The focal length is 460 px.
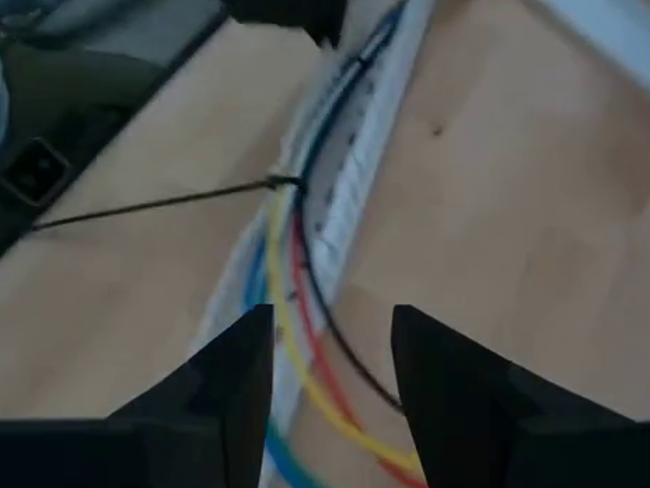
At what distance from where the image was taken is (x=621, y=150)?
0.325 m

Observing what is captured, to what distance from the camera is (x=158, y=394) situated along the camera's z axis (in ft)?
0.205

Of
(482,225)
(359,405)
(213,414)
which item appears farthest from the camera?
(482,225)

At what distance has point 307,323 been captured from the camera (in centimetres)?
27.6

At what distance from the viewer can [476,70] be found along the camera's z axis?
0.378 m

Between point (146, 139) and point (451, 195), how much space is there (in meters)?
0.257

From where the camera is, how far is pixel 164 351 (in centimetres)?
28.6

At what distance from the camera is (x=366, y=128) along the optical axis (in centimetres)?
33.3

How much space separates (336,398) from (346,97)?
211 mm

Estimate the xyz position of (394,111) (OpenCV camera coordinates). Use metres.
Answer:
(0.053, -0.103, 0.361)

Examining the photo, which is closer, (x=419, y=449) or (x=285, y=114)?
(x=419, y=449)

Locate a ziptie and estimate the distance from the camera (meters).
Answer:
(149, 205), 0.350 meters

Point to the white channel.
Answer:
[359, 157]

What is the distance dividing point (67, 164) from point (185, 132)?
0.099 meters

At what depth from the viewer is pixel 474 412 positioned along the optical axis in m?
0.068

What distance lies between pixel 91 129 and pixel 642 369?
1.389ft

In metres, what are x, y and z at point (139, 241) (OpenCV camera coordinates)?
(-0.139, -0.002, 0.331)

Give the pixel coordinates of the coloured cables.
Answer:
(278, 293)

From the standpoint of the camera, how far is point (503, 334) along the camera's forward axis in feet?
0.882

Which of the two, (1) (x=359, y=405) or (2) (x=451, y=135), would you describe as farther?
(2) (x=451, y=135)
